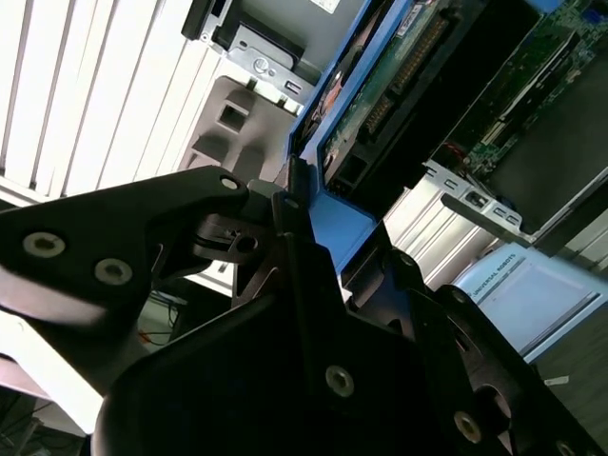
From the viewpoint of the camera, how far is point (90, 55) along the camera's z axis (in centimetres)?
41.4

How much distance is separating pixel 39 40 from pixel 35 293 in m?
0.48

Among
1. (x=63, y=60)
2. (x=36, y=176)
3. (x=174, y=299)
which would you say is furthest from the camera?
(x=174, y=299)

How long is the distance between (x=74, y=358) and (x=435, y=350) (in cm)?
7.2

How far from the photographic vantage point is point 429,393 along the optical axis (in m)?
0.07

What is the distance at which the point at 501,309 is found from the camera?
565 mm

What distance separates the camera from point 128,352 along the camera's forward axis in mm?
68

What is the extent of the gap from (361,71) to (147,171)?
408mm

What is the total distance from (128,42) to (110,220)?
0.41 metres

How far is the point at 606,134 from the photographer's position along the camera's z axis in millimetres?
322

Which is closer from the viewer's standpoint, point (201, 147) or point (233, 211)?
point (233, 211)

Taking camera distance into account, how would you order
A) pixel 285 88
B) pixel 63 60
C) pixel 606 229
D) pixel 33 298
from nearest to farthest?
1. pixel 33 298
2. pixel 285 88
3. pixel 63 60
4. pixel 606 229

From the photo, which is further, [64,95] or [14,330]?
[64,95]

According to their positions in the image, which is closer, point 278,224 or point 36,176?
point 278,224

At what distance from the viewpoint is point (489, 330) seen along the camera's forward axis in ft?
0.36

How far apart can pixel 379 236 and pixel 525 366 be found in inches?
2.38

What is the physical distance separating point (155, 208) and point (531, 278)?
0.57 meters

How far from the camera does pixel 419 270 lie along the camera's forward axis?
4.97 inches

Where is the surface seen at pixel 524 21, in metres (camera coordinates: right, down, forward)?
(0.063, -0.059, 0.105)

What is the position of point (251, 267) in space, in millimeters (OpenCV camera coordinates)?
(-15, 12, 112)

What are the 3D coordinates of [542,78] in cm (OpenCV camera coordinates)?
(21.9, -13.7, 34.2)

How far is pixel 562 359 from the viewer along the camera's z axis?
1931 millimetres

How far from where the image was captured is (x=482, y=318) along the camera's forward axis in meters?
0.12
